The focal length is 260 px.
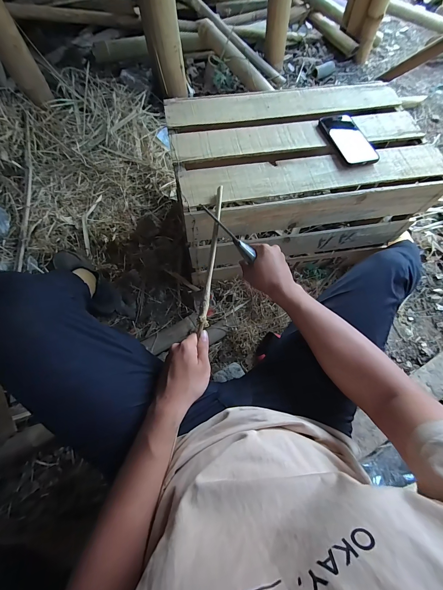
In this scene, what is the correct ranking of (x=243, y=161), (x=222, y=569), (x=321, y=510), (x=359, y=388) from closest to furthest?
1. (x=222, y=569)
2. (x=321, y=510)
3. (x=359, y=388)
4. (x=243, y=161)

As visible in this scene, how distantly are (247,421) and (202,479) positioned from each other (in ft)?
0.334

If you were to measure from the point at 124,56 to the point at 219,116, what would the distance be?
1031mm

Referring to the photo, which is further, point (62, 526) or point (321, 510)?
point (62, 526)

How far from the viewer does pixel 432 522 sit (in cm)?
20.5

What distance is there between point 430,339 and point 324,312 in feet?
1.933

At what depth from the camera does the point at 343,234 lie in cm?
68.1

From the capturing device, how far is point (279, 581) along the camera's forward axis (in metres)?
0.196

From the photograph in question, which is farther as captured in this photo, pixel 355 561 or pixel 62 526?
pixel 62 526

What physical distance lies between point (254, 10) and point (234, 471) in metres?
2.039

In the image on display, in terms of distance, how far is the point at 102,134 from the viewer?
1.020m

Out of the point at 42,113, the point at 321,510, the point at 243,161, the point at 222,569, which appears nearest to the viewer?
the point at 222,569

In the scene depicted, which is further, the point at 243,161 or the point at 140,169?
the point at 140,169

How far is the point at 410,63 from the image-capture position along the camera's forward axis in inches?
44.67

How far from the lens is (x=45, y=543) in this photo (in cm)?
54.9

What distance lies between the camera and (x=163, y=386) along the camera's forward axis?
15.09 inches

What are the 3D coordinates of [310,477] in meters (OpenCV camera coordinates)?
(0.093, 0.191, 0.275)

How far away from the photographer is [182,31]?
48.03 inches

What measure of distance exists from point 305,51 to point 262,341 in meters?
1.607

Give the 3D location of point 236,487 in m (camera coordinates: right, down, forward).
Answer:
(0.016, 0.203, 0.278)

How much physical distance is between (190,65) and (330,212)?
1284mm

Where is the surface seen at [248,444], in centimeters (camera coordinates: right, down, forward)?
(3.4, 18.8, 33.1)

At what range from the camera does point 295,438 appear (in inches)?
14.24
